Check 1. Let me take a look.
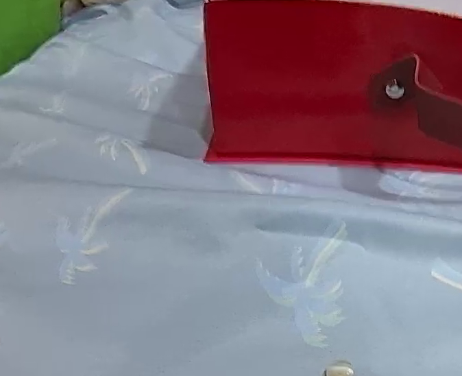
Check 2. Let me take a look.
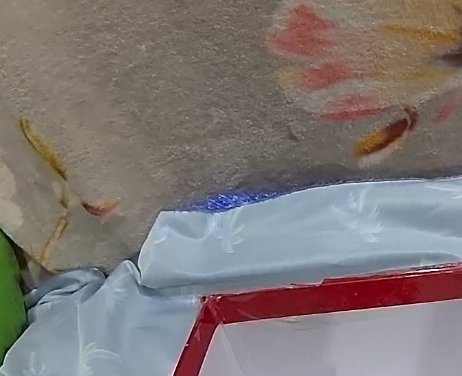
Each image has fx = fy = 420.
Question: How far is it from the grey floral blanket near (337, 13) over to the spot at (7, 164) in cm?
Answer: Roughly 31.9 cm.

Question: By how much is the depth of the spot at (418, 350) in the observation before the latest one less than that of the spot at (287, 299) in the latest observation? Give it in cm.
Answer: 7.3 cm.

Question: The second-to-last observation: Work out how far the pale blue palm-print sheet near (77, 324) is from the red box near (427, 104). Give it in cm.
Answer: Roughly 17.4 cm.

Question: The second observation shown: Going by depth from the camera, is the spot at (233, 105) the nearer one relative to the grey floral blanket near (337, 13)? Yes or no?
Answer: No.

